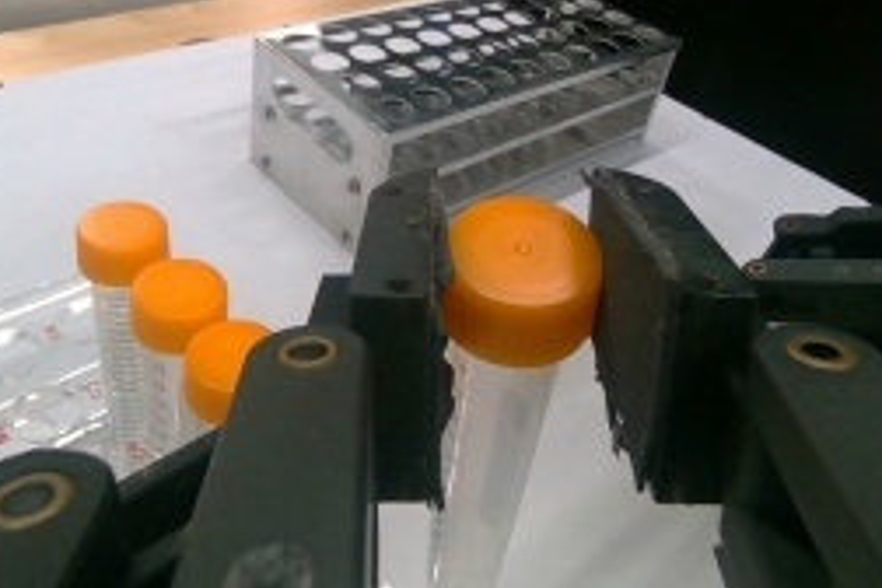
**Question:** Jaw opening for the orange screw cap at pixel (176, 295)?
**Answer:** I'd estimate 0.020 m.

**Question:** what is distance of the orange screw cap at pixel (176, 295) to the camera
**Answer:** Roughly 0.166 m from the viewpoint.

**Question:** Depth reading at the orange-capped tube at pixel (523, 292)?
**Answer:** 0.095 m, roughly.

